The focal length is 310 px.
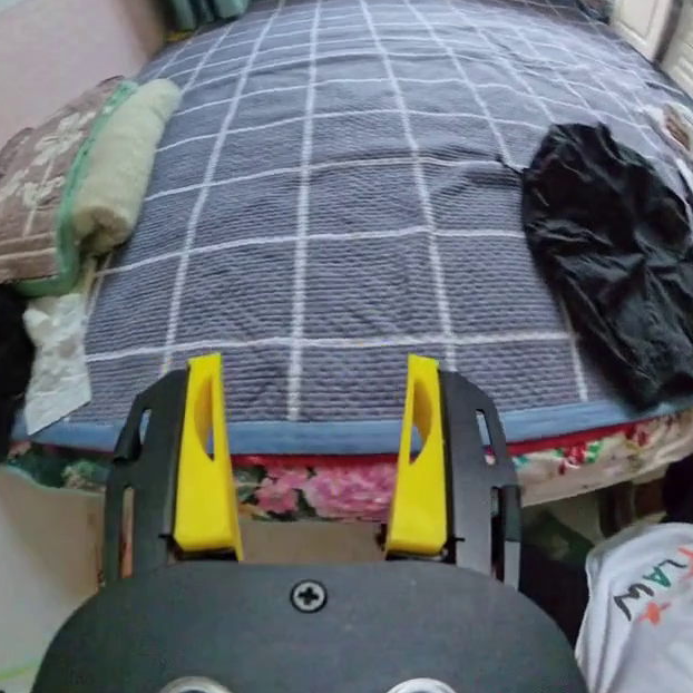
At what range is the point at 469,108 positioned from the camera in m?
0.508

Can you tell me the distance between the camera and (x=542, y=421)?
1.067 ft

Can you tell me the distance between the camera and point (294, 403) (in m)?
0.340

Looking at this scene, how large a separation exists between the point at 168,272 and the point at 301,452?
0.332 m

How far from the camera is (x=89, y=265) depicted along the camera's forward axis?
434 millimetres

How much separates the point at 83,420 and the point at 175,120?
2.274 feet

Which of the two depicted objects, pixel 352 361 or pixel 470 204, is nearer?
pixel 352 361

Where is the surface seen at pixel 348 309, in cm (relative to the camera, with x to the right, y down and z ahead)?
(0.2, -4.6, 38.0)

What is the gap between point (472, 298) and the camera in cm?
38.1

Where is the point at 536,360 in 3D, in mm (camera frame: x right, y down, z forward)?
(237, 16, 351)

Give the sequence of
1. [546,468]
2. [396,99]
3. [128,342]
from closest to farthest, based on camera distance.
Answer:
[546,468] → [128,342] → [396,99]

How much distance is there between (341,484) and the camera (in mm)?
324

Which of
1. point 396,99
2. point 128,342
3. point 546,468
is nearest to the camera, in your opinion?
point 546,468

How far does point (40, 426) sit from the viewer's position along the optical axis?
1.086ft

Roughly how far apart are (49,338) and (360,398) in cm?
51.7

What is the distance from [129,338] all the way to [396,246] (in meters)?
0.401

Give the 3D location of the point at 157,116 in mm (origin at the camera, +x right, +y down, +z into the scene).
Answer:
(-390, -501, 483)

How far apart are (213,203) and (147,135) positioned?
24.8 centimetres

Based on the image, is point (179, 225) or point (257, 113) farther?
point (257, 113)

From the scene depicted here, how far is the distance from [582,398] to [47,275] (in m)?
0.821

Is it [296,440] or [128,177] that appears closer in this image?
[296,440]

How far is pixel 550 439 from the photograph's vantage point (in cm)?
32.0

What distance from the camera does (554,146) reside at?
0.363 meters
